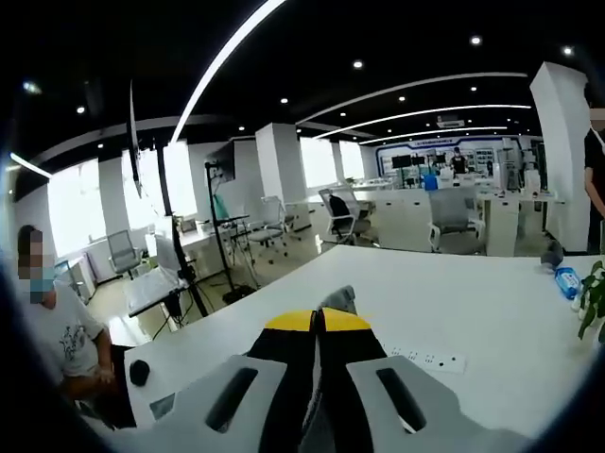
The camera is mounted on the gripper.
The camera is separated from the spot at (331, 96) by 349 cm.
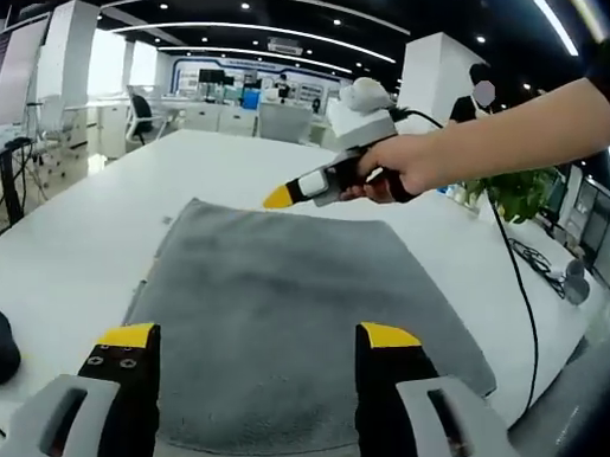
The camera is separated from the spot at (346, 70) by 522 cm.
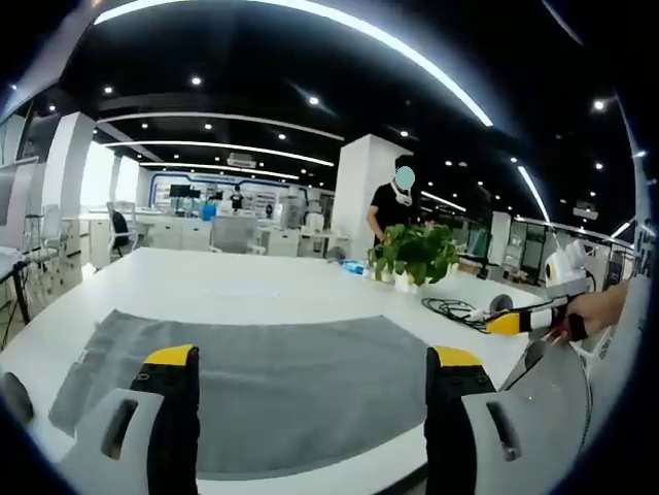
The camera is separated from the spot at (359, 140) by 378 cm.
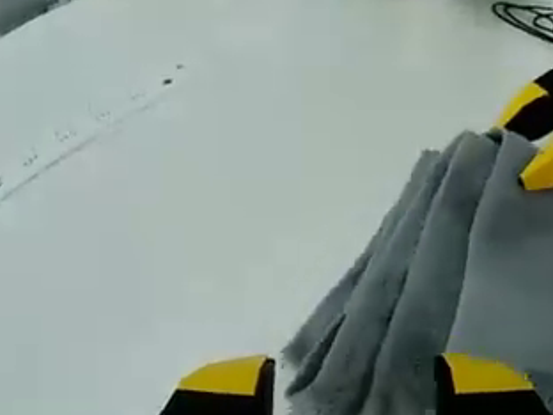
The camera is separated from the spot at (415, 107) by 31 cm.
